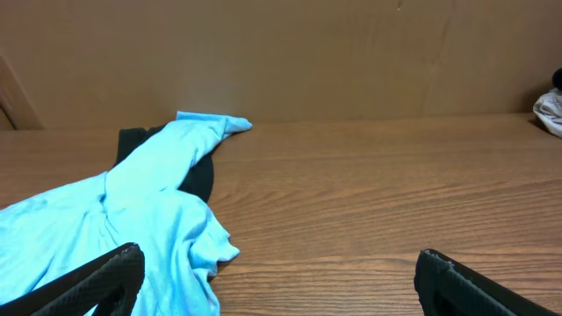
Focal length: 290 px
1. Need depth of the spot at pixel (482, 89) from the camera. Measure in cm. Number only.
61.1
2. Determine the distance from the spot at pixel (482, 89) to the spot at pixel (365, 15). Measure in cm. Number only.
32.0
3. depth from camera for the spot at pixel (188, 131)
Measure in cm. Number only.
52.0
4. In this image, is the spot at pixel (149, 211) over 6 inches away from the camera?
yes
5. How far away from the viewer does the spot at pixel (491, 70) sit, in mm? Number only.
589
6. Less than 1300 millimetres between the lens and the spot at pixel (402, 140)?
yes
